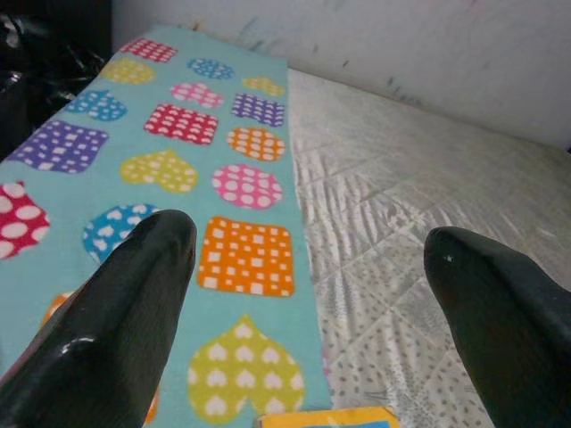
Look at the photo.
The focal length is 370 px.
**Question:** Distance of the surface at column 316, row 171 from the lens in cm? Return JSON.
**Answer:** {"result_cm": 77.2}

**Question:** distance from camera to the surface at column 176, row 309 in cm? Return JSON.
**Answer:** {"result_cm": 8.7}

**Question:** Range to the surface at column 47, row 214 in cm? Return JSON.
**Answer:** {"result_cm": 47.7}

**Question:** what's the gap in depth from the surface at column 508, row 329 to the surface at column 268, row 174
Answer in cm. Return JSON.
**Answer:** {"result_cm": 63.8}

**Question:** In the actual world, the surface at column 316, row 171 is how far from the surface at column 268, row 174 in cm? Return JSON.
**Answer:** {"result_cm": 11.9}

**Question:** What's the straight distance from the surface at column 144, row 121 over to the surface at column 47, row 214 in cm? Return JSON.
**Answer:** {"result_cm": 30.0}

**Question:** The surface at column 468, row 227 and the surface at column 176, row 309: distance in cm? Return JSON.
**Answer:** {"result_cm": 81.4}

